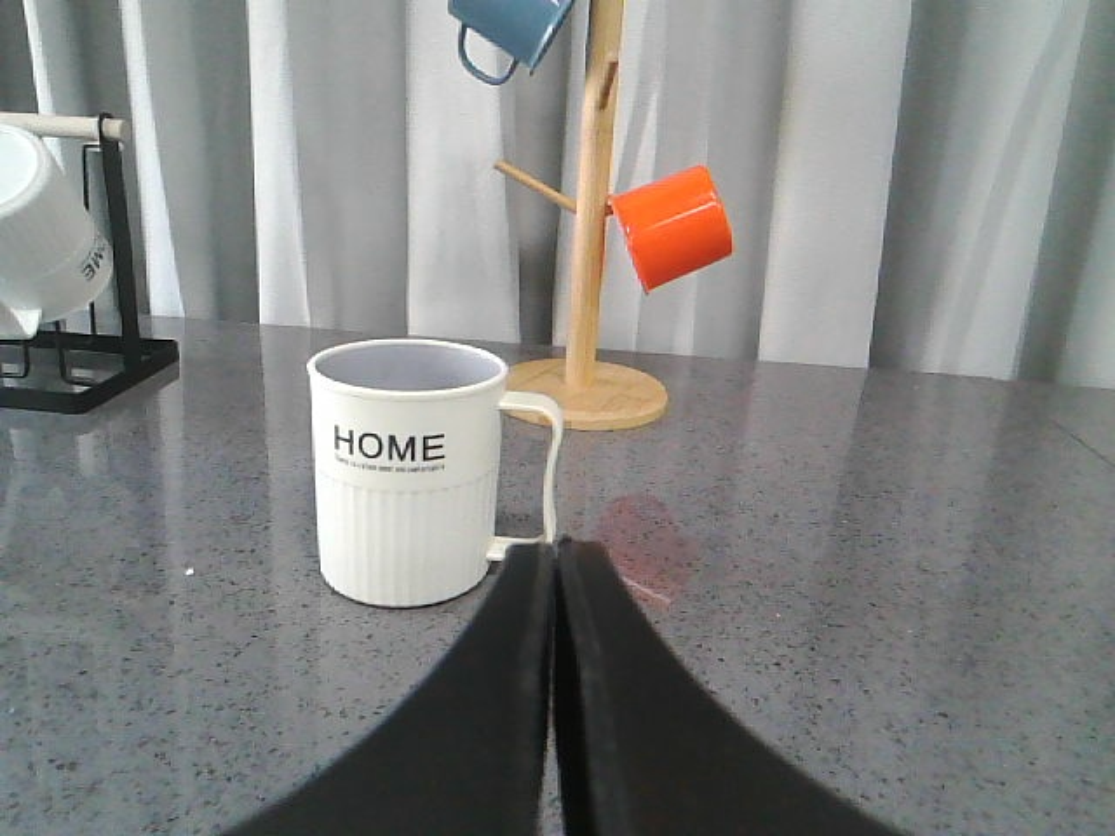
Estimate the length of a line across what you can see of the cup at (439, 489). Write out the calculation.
Actual span ≈ 11.7 cm
Endpoints: (431, 341), (446, 600)
Span in the image = √((446 − 431)² + (600 − 341)²) = 259 px
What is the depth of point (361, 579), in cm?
35.4
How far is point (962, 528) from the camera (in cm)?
46.0
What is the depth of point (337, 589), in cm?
36.7
